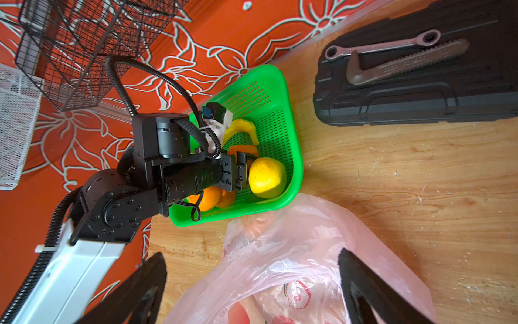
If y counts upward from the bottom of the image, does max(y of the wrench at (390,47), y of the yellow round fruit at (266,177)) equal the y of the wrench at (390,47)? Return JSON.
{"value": "yes"}

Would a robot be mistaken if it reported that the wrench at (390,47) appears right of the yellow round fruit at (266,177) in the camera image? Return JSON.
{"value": "no"}

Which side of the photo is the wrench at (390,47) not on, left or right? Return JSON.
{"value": "left"}

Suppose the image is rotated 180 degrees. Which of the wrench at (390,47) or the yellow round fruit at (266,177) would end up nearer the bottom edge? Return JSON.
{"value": "the wrench"}

